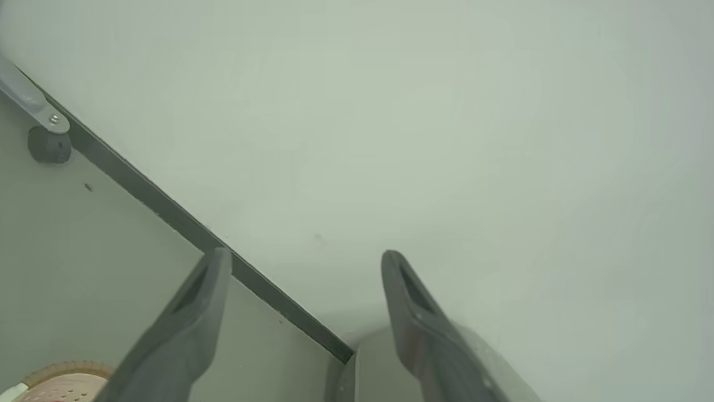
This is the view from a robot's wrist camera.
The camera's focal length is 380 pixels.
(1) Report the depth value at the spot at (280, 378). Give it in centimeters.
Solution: 71.1
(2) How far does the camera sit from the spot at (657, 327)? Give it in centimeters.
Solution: 80.6
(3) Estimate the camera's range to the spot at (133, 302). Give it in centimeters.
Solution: 54.2
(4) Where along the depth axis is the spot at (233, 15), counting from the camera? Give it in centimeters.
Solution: 53.4
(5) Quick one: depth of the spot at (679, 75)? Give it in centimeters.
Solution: 57.5
